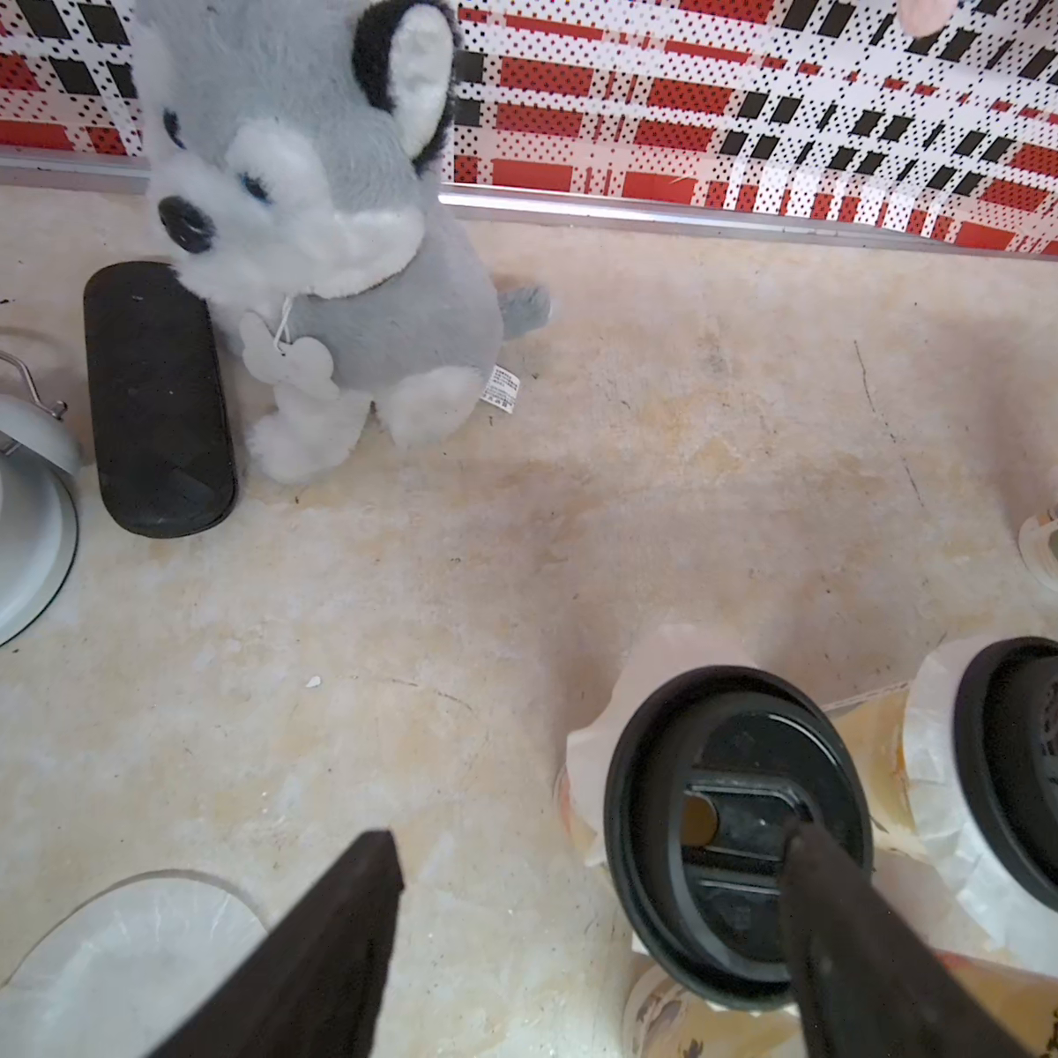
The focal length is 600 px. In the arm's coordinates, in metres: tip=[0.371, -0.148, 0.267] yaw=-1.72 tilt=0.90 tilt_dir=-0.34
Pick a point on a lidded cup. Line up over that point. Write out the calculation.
Lidded cup: pixel (693, 779)
Going straight down, the gripper lands at: (477, 816)
Error right in the image ≈ 0.048 m
Error up in the image ≈ 0.012 m
Image right, in the arm's axes = (cos(yaw), sin(yaw)) = (cos(-1.72), sin(-1.72)) = (-0.149, -0.989)
Image up, in the arm's axes = (-sin(yaw), cos(yaw)) = (0.989, -0.149)
Move = error right × image right + error up × image up = 0.048 × (-0.149, -0.989) + 0.012 × (0.989, -0.149) = (0.005, -0.049) m
Target = tip + move = (0.371, -0.148) + (0.005, -0.049) = (0.376, -0.197) m
Length of the move = √(0.005² + (-0.049)²) = 0.049 m
Lined up already (within 0.02 m)? 0.049 ≥ 0.02, so no
